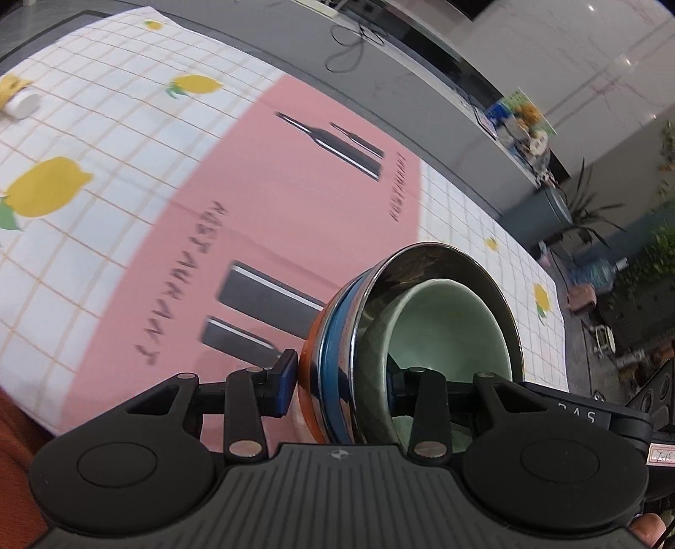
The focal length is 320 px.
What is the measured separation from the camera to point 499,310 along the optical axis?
172 mm

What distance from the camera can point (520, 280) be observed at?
59.1 cm

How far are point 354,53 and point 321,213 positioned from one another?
1.24 m

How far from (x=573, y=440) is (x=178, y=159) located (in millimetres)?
364

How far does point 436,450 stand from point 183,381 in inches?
3.01

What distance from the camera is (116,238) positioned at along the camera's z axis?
223 mm

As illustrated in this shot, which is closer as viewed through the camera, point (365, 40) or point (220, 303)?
point (220, 303)

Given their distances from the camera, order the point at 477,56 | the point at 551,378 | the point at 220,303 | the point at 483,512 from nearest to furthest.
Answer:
the point at 483,512 < the point at 220,303 < the point at 551,378 < the point at 477,56

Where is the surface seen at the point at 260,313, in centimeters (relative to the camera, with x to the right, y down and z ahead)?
(-6.8, 2.8, 27.2)

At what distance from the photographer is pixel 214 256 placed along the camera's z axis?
0.27 metres

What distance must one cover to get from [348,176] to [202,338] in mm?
286

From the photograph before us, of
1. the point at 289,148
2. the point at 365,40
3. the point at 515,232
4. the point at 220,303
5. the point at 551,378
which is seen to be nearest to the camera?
the point at 220,303

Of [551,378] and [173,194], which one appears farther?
[551,378]

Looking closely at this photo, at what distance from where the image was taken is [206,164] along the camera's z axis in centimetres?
30.2

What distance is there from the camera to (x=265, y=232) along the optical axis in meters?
0.31

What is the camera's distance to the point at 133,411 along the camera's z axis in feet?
0.23

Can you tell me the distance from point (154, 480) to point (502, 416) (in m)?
0.08

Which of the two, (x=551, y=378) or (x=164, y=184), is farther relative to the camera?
(x=551, y=378)

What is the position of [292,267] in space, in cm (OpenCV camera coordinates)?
(-4.5, -1.4, 30.9)

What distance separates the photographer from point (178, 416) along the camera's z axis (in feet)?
0.22

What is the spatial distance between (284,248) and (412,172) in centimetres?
31.2

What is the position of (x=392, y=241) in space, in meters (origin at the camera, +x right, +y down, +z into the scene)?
(0.071, -0.053, 0.406)

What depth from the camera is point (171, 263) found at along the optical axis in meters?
0.24
